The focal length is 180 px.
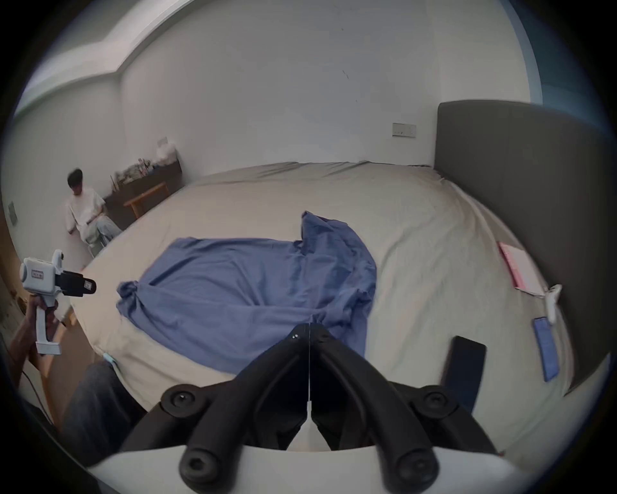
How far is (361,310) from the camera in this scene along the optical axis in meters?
0.296

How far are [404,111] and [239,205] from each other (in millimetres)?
1228

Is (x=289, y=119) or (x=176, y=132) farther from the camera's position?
(x=176, y=132)

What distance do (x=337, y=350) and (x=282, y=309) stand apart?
0.242 meters

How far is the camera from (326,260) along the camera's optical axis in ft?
1.237

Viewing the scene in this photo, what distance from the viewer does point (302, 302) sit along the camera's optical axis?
320 millimetres

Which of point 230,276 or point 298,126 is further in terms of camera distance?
point 298,126

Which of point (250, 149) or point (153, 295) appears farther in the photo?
point (250, 149)

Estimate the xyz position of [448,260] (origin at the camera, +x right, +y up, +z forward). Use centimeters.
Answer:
(34.4, -3.2, 36.3)

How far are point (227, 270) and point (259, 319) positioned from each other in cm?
17.1

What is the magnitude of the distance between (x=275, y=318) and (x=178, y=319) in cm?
21.0

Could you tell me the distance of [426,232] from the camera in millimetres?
463

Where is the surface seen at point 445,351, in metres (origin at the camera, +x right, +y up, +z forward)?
(0.222, -0.168, 0.210)

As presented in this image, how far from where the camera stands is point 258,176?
109.0cm

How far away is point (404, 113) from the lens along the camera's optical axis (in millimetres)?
917

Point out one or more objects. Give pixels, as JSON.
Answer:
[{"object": "pink-edged booklet", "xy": [520, 268]}, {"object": "dark phone", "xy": [465, 363]}, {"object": "dark headboard", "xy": [516, 200]}]

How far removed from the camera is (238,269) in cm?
40.5

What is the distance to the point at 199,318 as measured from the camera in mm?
297
